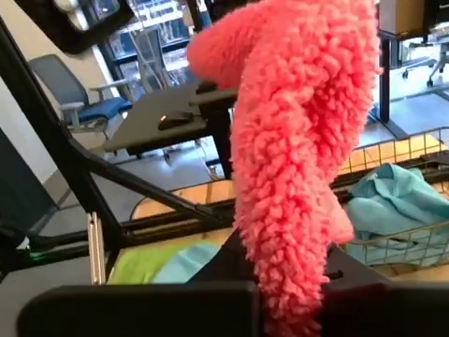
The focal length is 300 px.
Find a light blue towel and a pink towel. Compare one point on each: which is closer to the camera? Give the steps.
Light blue towel: at (396, 205), depth ≈ 45.2 cm
Pink towel: at (290, 50), depth ≈ 7.3 cm
Comparison: 7.3 < 45.2
Closer: pink towel
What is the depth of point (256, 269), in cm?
6.3
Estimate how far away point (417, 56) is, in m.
3.242
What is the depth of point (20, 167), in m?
2.339
